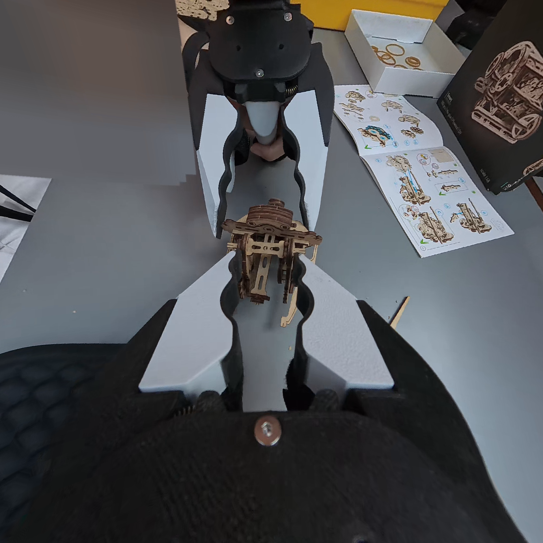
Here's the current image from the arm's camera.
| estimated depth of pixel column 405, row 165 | 30 centimetres |
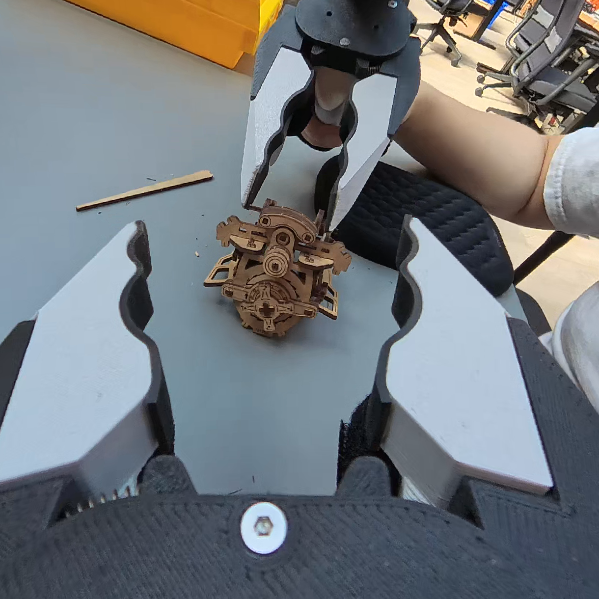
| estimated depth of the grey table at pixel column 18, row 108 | 26 centimetres |
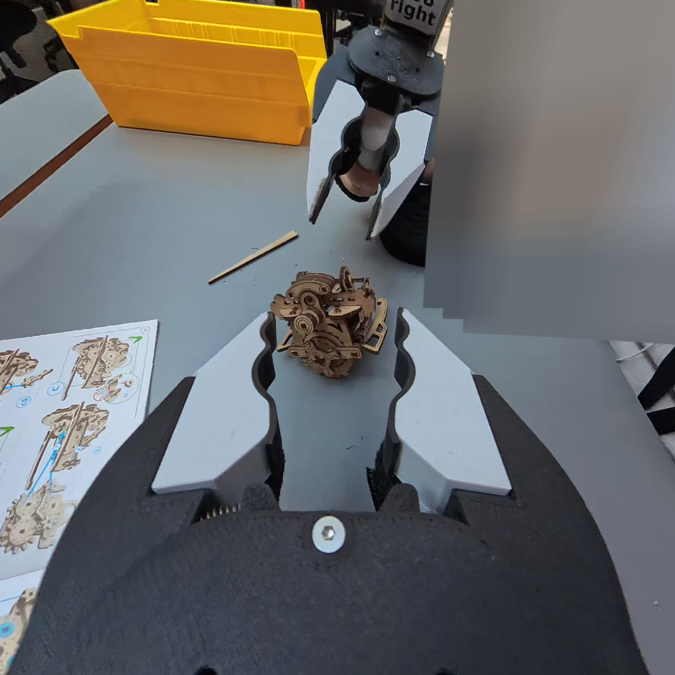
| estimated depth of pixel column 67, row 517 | 15 centimetres |
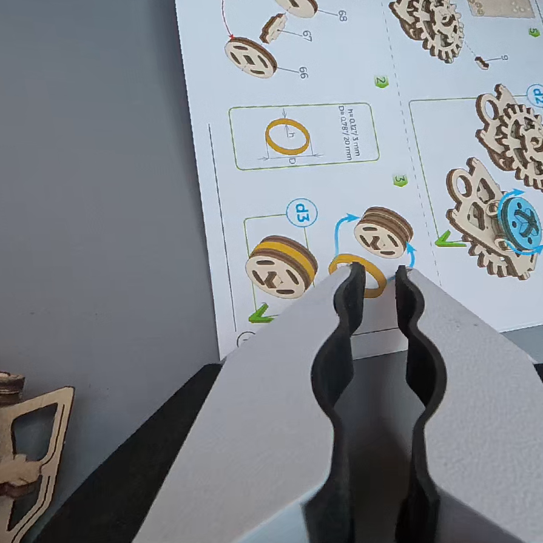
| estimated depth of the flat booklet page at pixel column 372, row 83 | 18 centimetres |
